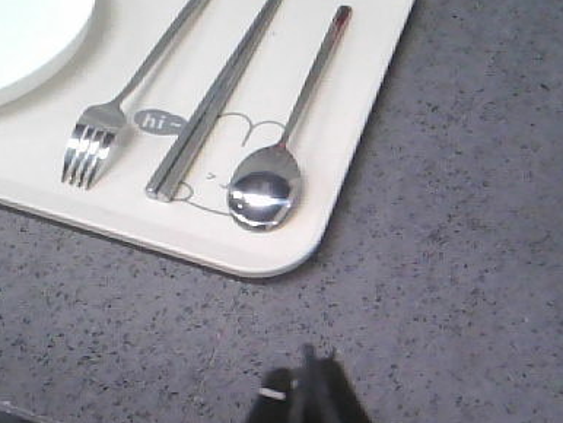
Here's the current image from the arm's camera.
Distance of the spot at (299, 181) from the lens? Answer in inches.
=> 15.0in
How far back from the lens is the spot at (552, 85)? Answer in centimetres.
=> 43.1cm
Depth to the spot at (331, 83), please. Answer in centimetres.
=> 43.2cm
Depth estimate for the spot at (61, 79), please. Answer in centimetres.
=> 43.3cm
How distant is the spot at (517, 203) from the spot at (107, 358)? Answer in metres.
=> 0.222m
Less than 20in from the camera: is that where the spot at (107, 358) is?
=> yes
